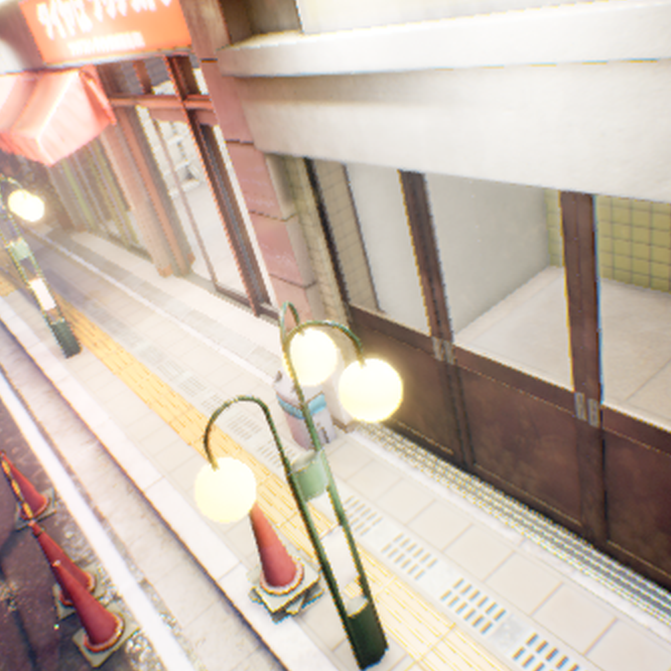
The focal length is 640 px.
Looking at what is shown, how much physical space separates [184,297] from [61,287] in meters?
2.86

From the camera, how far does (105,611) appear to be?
4691 mm

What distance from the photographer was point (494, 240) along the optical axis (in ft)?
21.7

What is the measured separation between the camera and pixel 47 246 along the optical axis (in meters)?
12.3

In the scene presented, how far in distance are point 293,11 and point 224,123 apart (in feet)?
3.79

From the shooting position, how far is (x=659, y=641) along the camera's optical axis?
3836mm

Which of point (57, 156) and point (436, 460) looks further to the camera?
point (57, 156)

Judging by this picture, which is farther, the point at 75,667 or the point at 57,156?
the point at 57,156

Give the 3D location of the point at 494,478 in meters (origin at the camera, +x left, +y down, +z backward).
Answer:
(-1.11, 1.02, -4.81)

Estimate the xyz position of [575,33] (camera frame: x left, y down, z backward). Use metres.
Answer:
(-0.81, -1.04, -2.32)

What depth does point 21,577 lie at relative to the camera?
17.9 ft

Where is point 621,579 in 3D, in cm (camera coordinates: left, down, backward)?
(-169, 146, -414)

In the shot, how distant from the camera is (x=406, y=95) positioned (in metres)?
3.15

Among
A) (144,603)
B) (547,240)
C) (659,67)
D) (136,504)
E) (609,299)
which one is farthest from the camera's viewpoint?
(547,240)

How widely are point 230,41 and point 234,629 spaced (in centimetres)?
404

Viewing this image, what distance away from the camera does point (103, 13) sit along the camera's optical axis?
17.9 feet

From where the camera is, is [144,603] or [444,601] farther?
[144,603]

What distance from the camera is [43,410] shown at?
7636 mm

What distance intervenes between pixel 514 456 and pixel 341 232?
6.56 feet

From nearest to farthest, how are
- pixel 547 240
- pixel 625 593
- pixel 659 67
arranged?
pixel 659 67, pixel 625 593, pixel 547 240

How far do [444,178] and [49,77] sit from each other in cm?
502

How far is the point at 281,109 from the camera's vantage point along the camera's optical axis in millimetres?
3990

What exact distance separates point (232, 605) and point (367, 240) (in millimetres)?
3080
